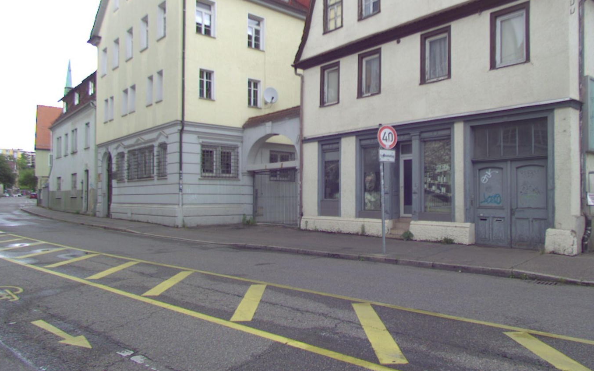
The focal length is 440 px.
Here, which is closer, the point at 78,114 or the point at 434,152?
the point at 434,152

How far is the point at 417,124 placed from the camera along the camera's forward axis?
13.4 meters

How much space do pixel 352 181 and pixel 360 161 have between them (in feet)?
2.49

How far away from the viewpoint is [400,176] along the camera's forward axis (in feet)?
48.1

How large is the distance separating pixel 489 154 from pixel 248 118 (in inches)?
488

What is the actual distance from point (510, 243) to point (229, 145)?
13.5m

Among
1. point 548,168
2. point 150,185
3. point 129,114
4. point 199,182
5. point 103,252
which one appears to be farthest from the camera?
point 129,114

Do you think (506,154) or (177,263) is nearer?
(177,263)

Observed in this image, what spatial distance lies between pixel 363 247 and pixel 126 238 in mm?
9432

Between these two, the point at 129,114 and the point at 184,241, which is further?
the point at 129,114

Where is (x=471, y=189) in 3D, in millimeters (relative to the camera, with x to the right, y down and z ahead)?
(4952, 109, 12129)

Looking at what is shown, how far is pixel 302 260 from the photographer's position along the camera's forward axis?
10.6 metres

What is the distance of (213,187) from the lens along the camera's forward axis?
20.3 metres

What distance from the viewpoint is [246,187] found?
69.3 ft

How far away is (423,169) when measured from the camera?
1350 centimetres

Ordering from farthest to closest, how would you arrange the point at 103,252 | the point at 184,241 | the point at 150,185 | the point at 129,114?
the point at 129,114 → the point at 150,185 → the point at 184,241 → the point at 103,252

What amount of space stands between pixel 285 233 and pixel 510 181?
830cm

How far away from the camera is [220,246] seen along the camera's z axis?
14.1 m

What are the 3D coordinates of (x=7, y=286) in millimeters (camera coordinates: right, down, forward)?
(-4641, 1582, 7311)

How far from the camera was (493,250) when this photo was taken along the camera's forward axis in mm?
11051

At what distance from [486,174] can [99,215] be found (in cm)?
2348

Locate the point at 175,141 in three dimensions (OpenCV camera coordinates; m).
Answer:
(-5.26, -1.87, 19.42)

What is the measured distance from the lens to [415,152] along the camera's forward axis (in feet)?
44.5
